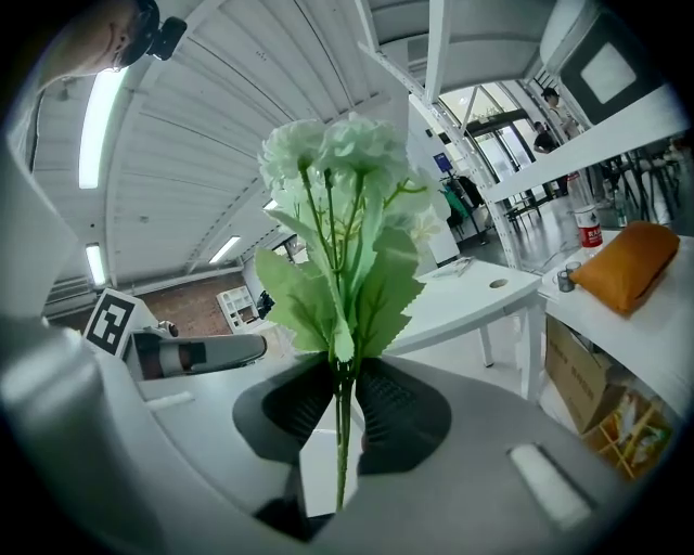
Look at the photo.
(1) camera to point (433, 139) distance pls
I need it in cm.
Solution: around 301.5 cm
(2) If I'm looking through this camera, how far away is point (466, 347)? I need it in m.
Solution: around 1.113 m
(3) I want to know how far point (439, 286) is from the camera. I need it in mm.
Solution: around 628 mm
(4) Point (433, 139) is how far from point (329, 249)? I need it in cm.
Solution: around 473.5 cm
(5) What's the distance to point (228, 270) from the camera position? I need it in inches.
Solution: around 170.7 in
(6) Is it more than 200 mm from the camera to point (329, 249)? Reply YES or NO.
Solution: NO
